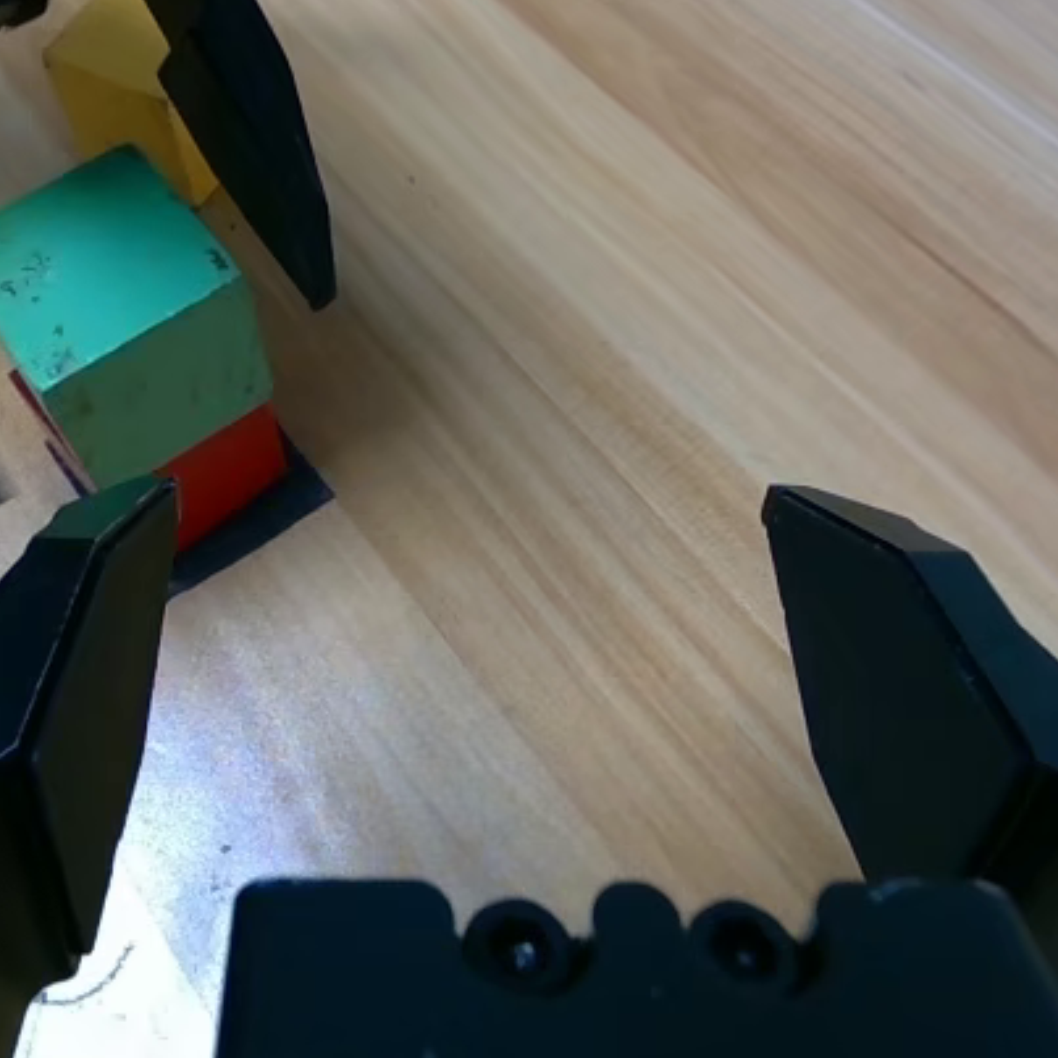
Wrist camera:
Suppose a fan blew on the red block at (x=221, y=476) from the side that faces the centre of the picture. Which way would it get pushed, right or left?
Answer:
left
Once the photo is flipped top to bottom, which side of the frame holds the red block at (x=221, y=476), right or left?
Answer:
left
